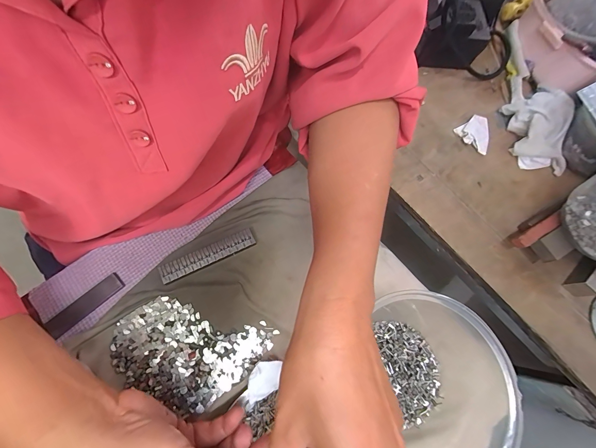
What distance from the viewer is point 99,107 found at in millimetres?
174

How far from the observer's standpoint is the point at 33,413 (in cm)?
16.0

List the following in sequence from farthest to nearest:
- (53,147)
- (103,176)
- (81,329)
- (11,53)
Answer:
(81,329), (103,176), (53,147), (11,53)

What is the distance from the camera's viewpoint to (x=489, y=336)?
23.2 cm

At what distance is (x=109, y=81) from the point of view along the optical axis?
0.164 meters

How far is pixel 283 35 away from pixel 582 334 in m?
0.385

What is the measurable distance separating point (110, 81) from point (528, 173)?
422 mm

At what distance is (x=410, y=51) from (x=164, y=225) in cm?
27.2

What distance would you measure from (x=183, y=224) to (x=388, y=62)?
24.7cm

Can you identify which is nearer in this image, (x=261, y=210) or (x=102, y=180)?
(x=102, y=180)

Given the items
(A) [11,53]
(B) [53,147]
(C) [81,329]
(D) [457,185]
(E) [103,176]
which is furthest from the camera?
(D) [457,185]

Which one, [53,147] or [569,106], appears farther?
[569,106]

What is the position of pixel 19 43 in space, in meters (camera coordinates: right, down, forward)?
(-0.137, -0.089, 0.141)

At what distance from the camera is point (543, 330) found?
0.279 meters

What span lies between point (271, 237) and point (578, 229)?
29.6cm

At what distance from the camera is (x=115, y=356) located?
265mm

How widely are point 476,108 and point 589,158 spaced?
0.130 m

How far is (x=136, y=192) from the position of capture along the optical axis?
8.93 inches

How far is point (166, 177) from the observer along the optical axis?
0.223 metres

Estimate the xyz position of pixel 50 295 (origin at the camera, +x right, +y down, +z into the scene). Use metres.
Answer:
(-0.245, 0.071, 0.284)

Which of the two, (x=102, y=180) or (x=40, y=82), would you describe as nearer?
(x=40, y=82)

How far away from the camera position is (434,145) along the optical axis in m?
0.346

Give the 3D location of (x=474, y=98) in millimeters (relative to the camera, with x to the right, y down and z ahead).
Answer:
(228, -162, 371)
